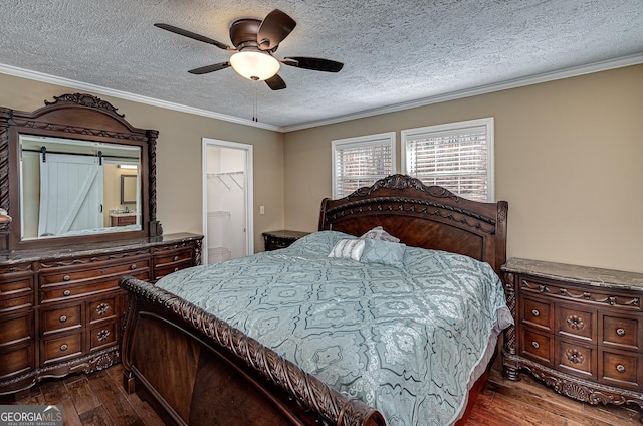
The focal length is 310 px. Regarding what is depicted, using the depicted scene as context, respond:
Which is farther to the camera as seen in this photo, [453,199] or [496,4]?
[453,199]

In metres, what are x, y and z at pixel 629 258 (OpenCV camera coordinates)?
(2.47, 0.37, 2.47)

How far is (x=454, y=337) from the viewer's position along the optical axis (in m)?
1.71

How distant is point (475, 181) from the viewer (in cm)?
326

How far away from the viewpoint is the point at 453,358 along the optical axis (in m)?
1.62

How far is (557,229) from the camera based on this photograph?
2781 mm

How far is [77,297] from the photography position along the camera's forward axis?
104 inches

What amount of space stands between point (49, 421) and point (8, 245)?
1.48 meters

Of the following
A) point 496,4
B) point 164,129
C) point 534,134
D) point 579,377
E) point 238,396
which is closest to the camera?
point 238,396

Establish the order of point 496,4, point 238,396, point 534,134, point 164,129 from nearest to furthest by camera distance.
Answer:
point 238,396 → point 496,4 → point 534,134 → point 164,129

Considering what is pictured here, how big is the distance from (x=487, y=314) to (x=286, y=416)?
1910 millimetres

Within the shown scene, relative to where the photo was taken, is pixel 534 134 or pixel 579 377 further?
pixel 534 134

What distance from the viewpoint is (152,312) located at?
6.43 feet

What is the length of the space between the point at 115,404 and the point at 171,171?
2416mm

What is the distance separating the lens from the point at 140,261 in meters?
3.04

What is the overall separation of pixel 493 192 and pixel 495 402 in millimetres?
1866

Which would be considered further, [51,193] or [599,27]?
[51,193]

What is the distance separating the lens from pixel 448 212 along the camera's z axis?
10.4ft

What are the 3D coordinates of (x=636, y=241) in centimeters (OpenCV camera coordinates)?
(249, 23, 244)

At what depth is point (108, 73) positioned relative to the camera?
2729 millimetres

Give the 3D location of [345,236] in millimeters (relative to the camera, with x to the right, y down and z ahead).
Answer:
(275, 275, 3600)

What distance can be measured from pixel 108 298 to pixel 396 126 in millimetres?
3556

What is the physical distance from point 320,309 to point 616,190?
2647 mm
